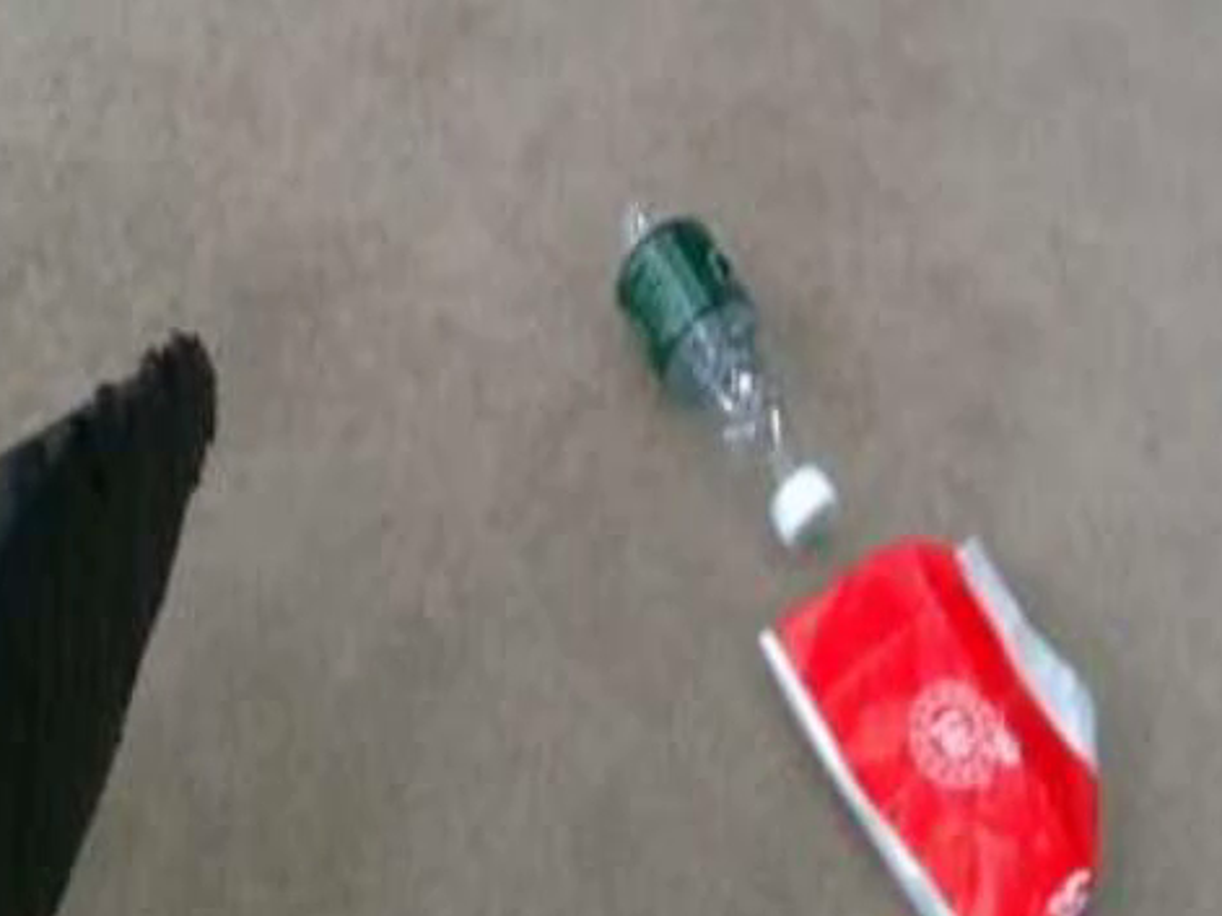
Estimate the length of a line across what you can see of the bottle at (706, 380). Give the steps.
True span ≈ 5.4 cm
Edge pixels: (674, 398), (764, 351)
Apparent span = √((764 − 674)² + (398 − 351)²) = 102 px
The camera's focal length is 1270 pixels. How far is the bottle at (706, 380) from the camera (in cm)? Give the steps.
Distance = focal length × true span ÷ apparent span = 1270 × 5.4 ÷ 102 = 67.2 cm
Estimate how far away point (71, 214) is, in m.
0.75
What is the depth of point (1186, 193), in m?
0.84
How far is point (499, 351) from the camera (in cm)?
71.4
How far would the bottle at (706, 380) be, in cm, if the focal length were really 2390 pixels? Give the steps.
Distance = focal length × true span ÷ apparent span = 2390 × 5.4 ÷ 102 = 126.5 cm
